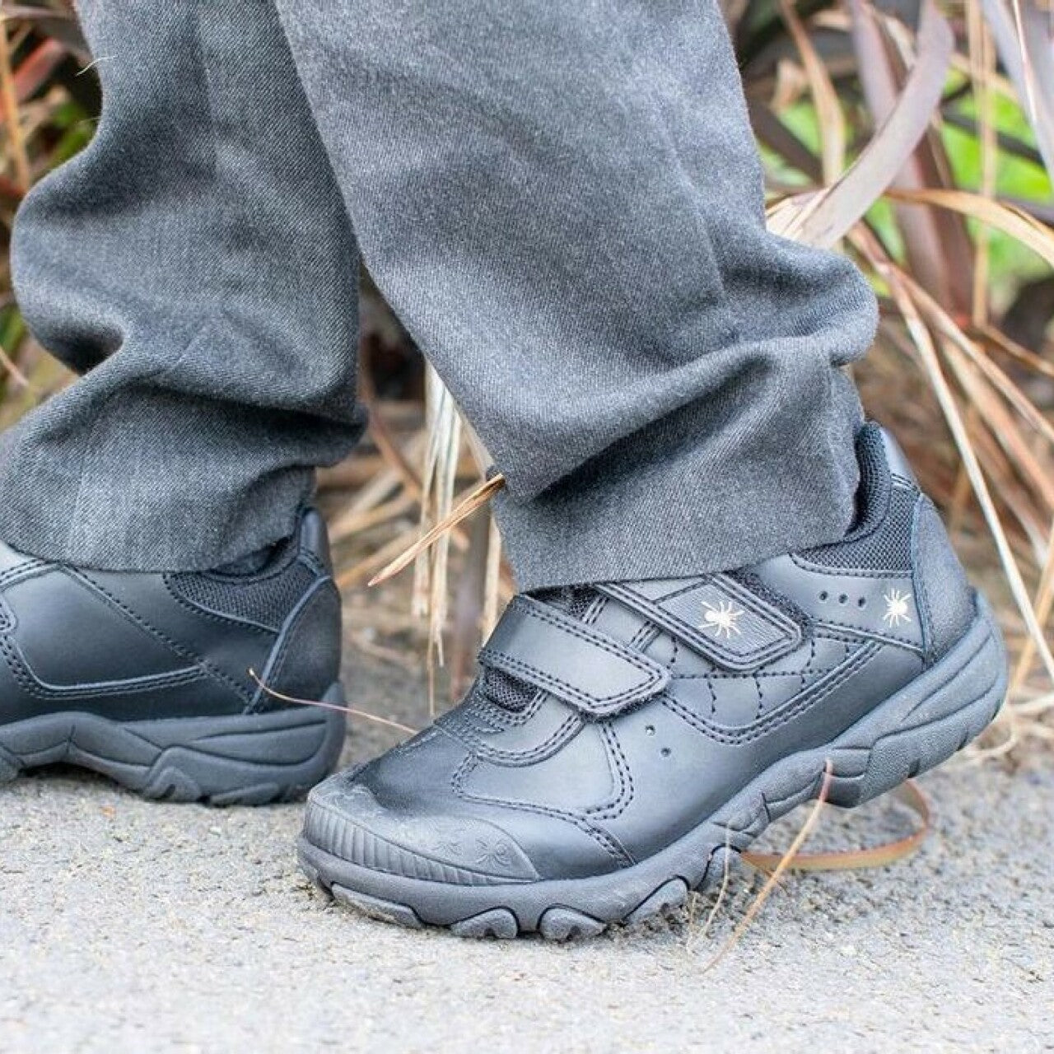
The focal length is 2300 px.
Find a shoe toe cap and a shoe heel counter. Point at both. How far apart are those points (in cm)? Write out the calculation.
Shoe toe cap: at (409, 834), depth ≈ 63.1 cm
Shoe heel counter: at (939, 580), depth ≈ 67.7 cm
Difference across the image ≈ 16.8 cm
Depth difference = 67.7 − 63.1 = 4.6 cm
Distance = √(difference across the image² + depth difference²) = √(16.8² + 4.6²) = 17.4 cm
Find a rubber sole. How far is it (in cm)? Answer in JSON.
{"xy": [730, 830], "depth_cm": 64.8}
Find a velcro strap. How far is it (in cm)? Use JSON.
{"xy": [714, 619], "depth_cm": 64.2}
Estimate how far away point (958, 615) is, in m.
0.682
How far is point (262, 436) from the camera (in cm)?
72.9
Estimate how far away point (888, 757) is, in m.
0.664
